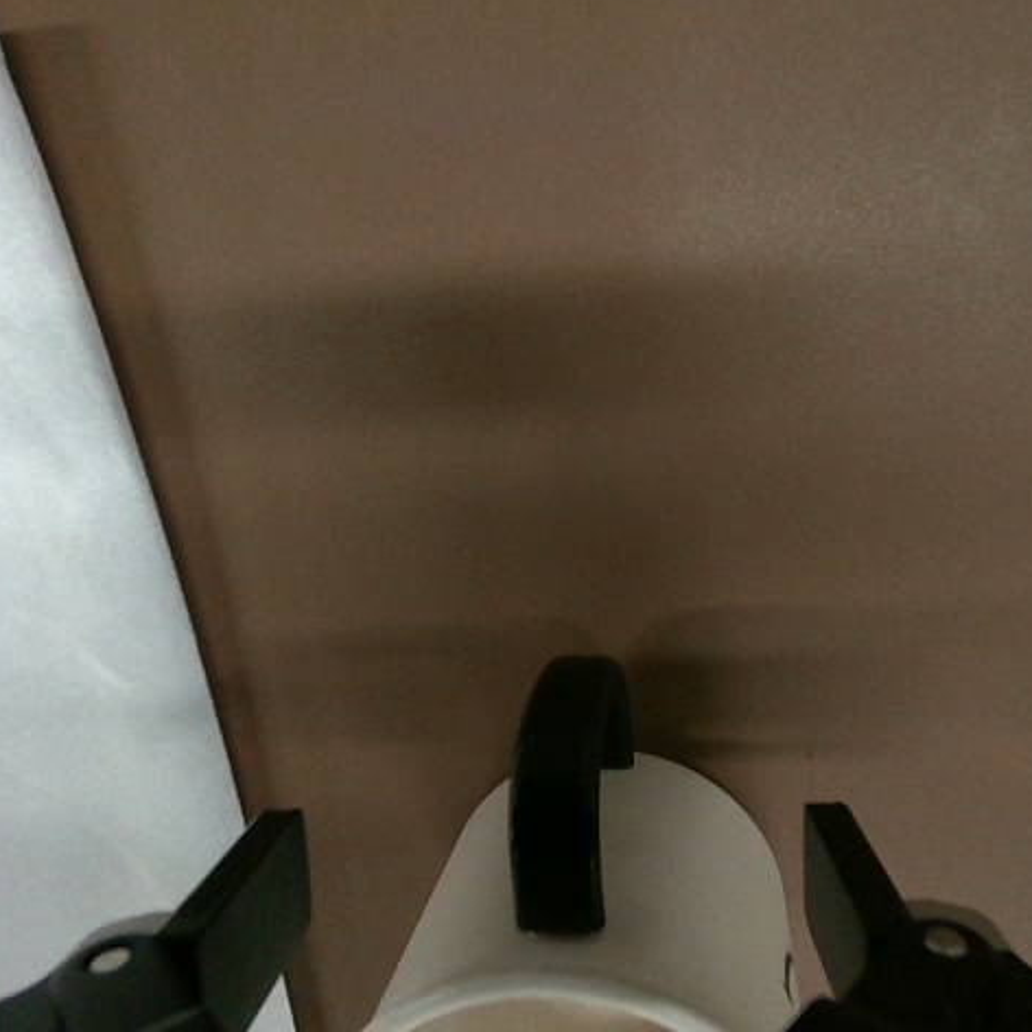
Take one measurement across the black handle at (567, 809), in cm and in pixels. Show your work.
Physical size ≈ 5.3 cm
Opposite edges: (554, 933), (584, 657)
Size in pixels = sqrt((584 - 554)^2 + (933 - 657)^2) = 278 px
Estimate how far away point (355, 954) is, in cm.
24.4
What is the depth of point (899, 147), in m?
0.175
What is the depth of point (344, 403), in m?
0.202
